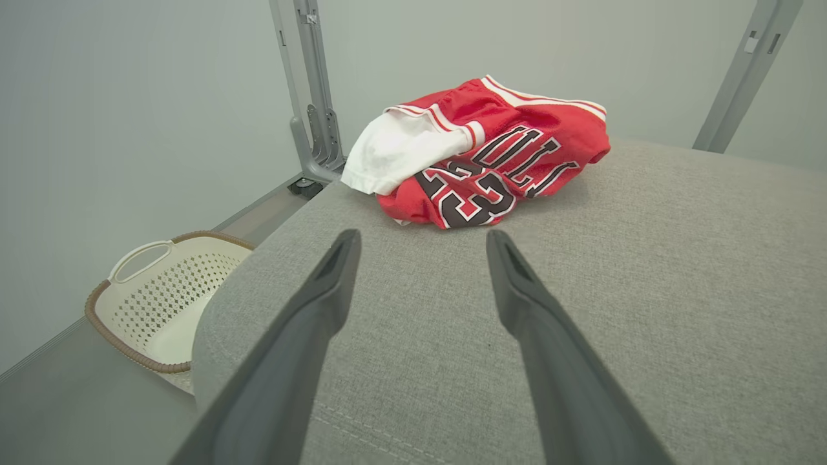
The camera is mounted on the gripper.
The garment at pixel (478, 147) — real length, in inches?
Roughly 9.3 inches at its longest.
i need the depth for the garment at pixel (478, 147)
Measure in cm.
Somewhere near 28.1 centimeters.
